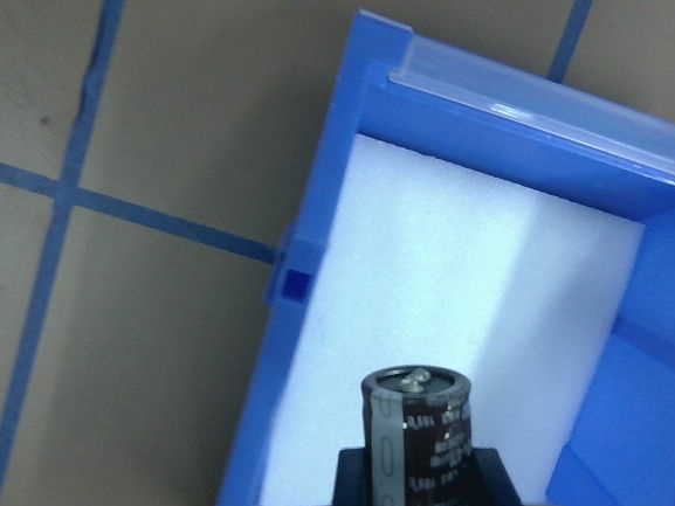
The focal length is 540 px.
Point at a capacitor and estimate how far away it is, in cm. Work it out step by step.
Location: (417, 411)
Edges: (367, 464), (467, 462)
Size in pixels = √((467 − 367)² + (464 − 462)²) = 100 px
True size ≈ 2.7 cm
Depth = focal length × true size / size in pixels = 540 × 2.7 / 100 = 14.6 cm
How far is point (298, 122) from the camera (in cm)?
30.4
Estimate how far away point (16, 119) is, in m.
0.286
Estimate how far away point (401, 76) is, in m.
0.230
